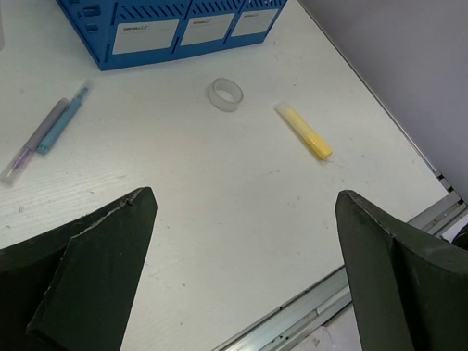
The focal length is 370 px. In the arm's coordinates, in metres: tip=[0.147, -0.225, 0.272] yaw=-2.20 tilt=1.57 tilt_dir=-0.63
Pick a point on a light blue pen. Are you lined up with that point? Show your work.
Light blue pen: pixel (48, 141)
Spot straight below the gripper: (121, 334)
Offset right in the picture ≈ -0.121 m
Offset up in the picture ≈ 0.177 m
Picture right, in the arm's axes = (cos(yaw), sin(yaw)) = (cos(-2.20), sin(-2.20)) = (-0.589, -0.808)
Picture up, in the arm's axes = (-sin(yaw), cos(yaw)) = (0.808, -0.589)
Move = offset right × picture right + offset up × picture up = -0.121 × (-0.589, -0.808) + 0.177 × (0.808, -0.589) = (0.214, -0.006) m
New position = tip + move = (0.147, -0.225) + (0.214, -0.006) = (0.361, -0.231) m
Length of the move = √(0.214² + (-0.006)²) = 0.214 m
Lined up (within 0.02 m)? 0.214 ≥ 0.02, so no
